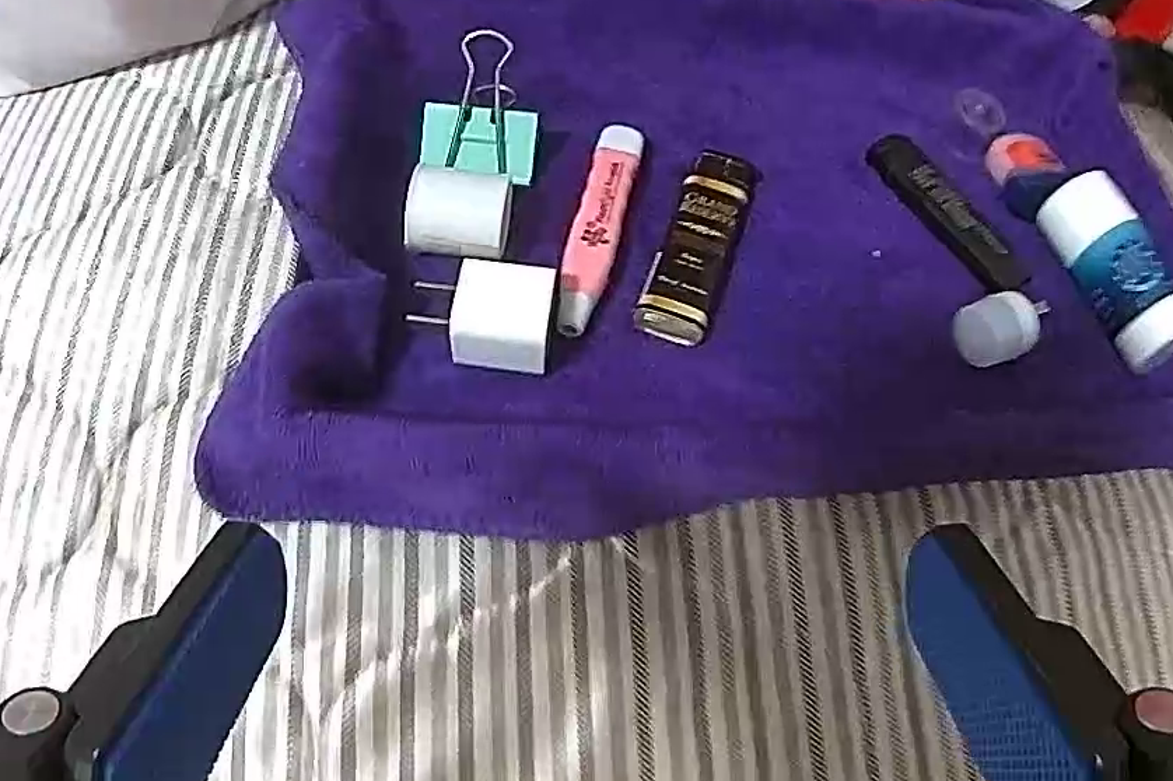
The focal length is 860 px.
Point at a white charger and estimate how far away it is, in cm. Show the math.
Location: (503, 314)
Edges: (474, 366), (488, 260)
Size in pixels = √((488 − 474)² + (366 − 260)²) = 107 px
True size ≈ 3.2 cm
Depth = focal length × true size / size in pixels = 860 × 3.2 / 107 = 25.7 cm
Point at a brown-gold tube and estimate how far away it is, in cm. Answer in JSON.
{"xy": [699, 244], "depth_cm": 28.6}
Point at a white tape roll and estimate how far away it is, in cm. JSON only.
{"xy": [458, 209], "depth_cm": 26.7}
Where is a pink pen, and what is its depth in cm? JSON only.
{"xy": [601, 230], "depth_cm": 28.4}
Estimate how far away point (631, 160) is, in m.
0.304
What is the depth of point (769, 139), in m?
0.333
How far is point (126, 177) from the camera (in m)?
0.304
